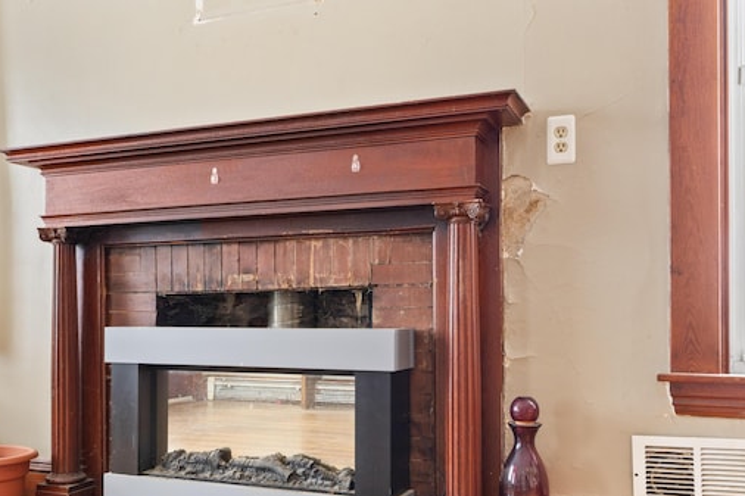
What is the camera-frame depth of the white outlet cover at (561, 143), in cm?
252.1
